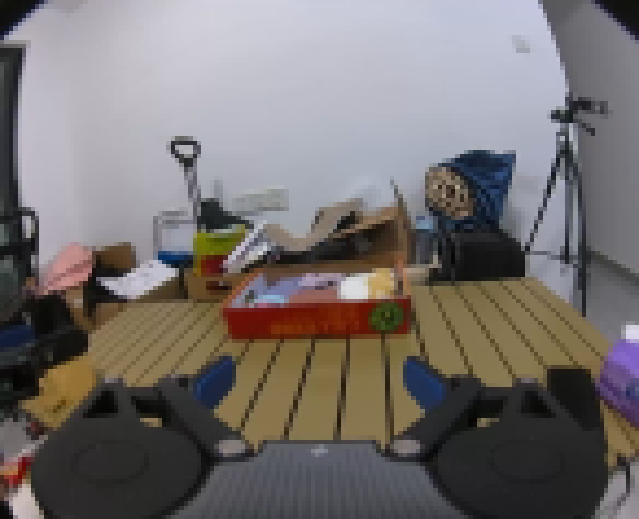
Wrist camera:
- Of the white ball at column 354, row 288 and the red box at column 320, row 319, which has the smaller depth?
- The red box, by the look of it.
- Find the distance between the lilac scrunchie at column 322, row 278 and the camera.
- 64.3 cm or so.
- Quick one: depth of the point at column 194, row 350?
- That's 52.1 cm.
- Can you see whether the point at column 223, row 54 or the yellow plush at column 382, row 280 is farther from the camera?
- The point at column 223, row 54 lies farther out.
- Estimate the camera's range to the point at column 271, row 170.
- The camera is 120.6 cm from the point at column 271, row 170.
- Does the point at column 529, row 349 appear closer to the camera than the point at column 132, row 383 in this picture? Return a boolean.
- True
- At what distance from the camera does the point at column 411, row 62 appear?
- Approximately 92.3 cm.
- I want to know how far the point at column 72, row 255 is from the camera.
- Its depth is about 126.5 cm.
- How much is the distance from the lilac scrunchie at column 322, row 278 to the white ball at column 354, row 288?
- roughly 8.7 cm
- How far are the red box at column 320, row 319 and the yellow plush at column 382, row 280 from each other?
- ~16.6 cm
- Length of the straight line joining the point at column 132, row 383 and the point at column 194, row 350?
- About 13.9 cm, straight-line.
